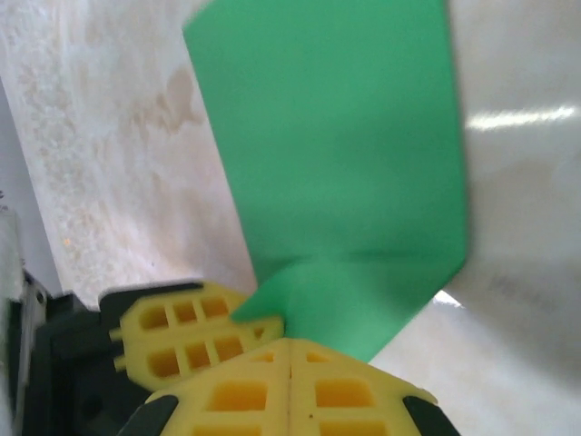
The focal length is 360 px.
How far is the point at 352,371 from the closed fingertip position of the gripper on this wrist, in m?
0.03

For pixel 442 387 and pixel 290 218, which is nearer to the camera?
pixel 442 387

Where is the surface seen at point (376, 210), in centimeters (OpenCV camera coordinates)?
(2.6, -0.4, 10.8)

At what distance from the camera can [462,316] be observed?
9.6 centimetres

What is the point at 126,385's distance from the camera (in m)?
0.11

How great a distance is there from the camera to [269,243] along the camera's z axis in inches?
5.86

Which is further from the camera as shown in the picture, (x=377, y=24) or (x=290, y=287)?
(x=290, y=287)

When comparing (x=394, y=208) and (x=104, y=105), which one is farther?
(x=104, y=105)

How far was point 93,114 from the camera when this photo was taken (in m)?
0.26

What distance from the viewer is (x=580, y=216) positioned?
7.2cm

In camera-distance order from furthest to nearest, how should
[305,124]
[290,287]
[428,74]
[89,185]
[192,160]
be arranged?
[89,185]
[192,160]
[290,287]
[305,124]
[428,74]

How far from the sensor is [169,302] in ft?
0.45

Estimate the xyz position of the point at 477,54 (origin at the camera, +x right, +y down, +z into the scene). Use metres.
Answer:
(0.041, -0.037, 0.078)

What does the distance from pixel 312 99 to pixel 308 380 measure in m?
0.08

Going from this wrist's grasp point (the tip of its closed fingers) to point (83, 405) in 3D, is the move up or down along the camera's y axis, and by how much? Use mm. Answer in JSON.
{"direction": "down", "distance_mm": 20}

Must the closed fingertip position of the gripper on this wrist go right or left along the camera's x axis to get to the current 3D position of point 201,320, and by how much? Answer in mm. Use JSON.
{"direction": "left", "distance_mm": 35}

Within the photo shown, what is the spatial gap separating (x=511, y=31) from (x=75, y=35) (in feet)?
0.92

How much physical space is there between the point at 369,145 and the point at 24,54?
424 mm

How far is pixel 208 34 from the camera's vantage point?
14.2 centimetres

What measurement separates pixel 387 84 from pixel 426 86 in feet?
0.04

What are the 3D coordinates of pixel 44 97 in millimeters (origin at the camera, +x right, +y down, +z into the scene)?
(-246, -124, 352)

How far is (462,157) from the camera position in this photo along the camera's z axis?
0.281ft

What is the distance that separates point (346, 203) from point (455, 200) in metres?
0.04

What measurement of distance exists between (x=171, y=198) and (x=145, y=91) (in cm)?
6.0

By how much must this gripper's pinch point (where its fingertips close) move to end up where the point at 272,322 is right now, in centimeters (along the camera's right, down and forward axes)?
(-0.8, 0.5, 5.0)

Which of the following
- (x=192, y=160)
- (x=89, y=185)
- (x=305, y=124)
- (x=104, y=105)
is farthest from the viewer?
(x=89, y=185)

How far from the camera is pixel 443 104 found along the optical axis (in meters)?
0.09
